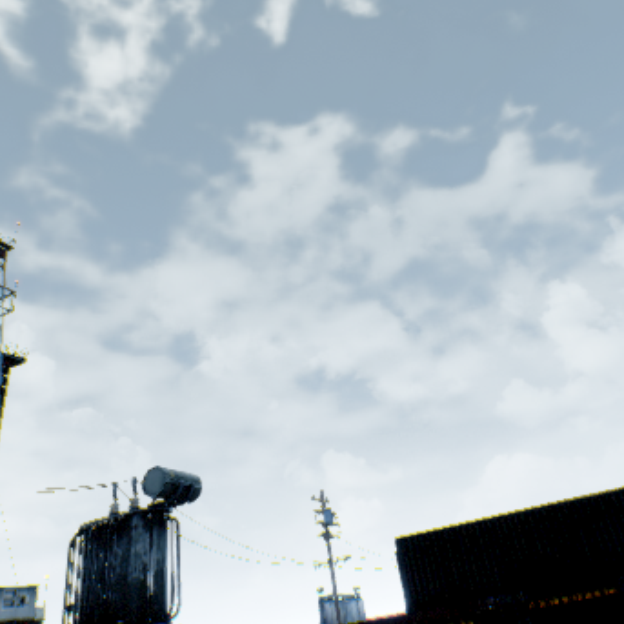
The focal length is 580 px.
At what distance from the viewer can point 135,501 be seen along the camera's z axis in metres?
18.1

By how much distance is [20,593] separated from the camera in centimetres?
4052

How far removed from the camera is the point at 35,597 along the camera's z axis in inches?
1630

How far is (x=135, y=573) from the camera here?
55.6 feet

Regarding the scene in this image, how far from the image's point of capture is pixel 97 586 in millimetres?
17350

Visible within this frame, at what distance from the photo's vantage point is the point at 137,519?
17520mm
